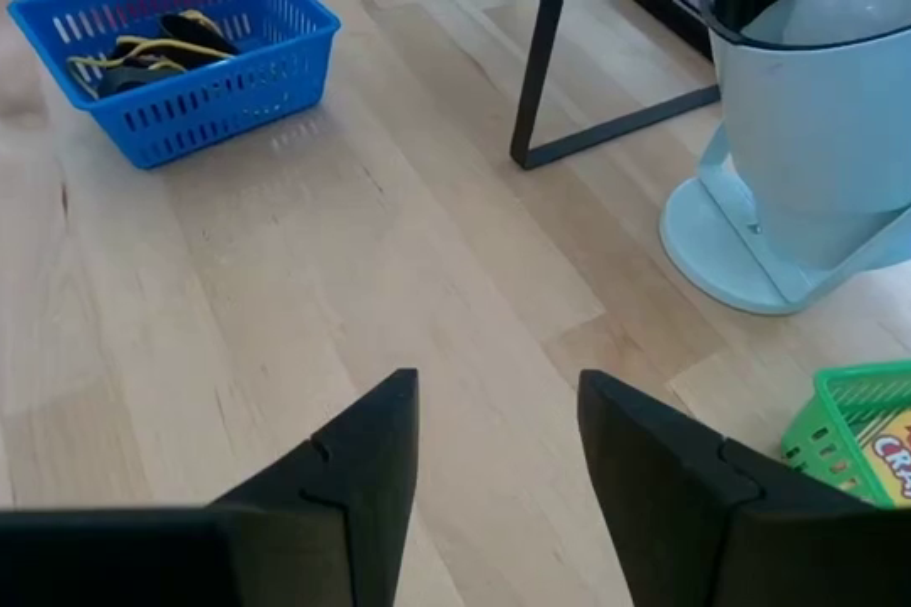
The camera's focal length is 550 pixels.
from the camera's view, the blue basket at <166, 118> is, relative to the green basket at <867, 390>, on the left.
For the green basket at <867, 390> versus the blue basket at <166, 118> in the camera frame, the vertical direction is down.
